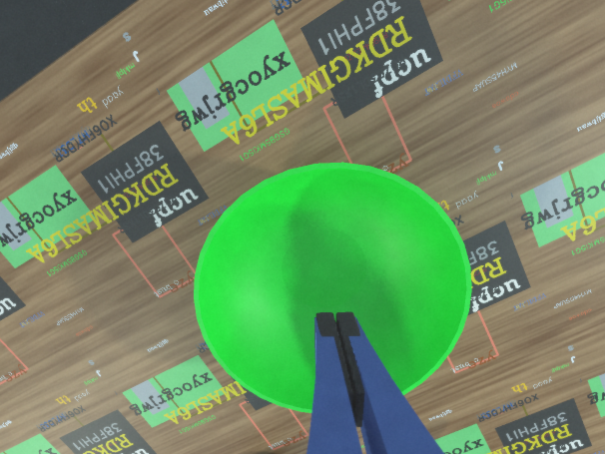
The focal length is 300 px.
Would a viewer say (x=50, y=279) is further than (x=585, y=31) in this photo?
Yes

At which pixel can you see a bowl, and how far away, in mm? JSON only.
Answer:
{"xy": [334, 268], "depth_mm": 233}

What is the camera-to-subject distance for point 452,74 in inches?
8.07

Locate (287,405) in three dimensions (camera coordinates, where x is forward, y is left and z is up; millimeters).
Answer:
(197, 11, -120)

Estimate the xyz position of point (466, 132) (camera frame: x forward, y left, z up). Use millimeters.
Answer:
(214, -113, 65)

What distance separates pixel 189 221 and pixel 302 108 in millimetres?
117

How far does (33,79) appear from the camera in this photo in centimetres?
20.2

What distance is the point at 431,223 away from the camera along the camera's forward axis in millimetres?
184

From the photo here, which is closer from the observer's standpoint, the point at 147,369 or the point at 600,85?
the point at 600,85

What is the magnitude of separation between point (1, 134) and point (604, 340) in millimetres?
495

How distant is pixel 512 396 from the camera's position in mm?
267

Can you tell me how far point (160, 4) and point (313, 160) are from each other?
0.138m

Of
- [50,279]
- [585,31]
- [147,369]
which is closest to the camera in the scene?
[585,31]

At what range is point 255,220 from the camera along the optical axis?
20.3 cm

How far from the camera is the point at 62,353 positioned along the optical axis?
254 millimetres

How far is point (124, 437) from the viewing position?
0.276 meters

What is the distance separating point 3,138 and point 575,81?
39.5 centimetres

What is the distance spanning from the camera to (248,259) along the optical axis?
8.60 inches
